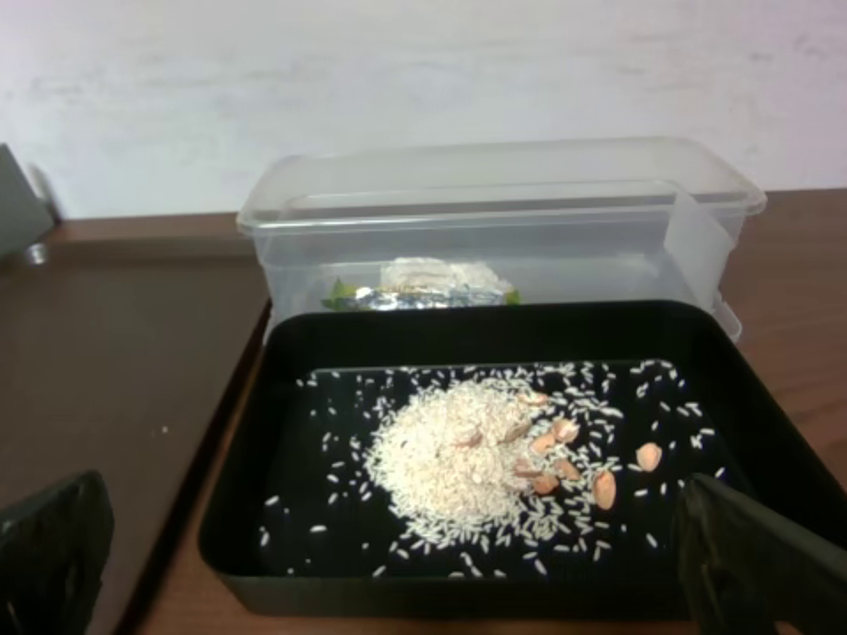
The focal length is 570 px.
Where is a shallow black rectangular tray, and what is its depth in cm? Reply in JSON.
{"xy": [614, 334], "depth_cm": 36.4}
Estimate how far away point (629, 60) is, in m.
0.514
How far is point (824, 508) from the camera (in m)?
0.233
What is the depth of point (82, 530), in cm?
8.8
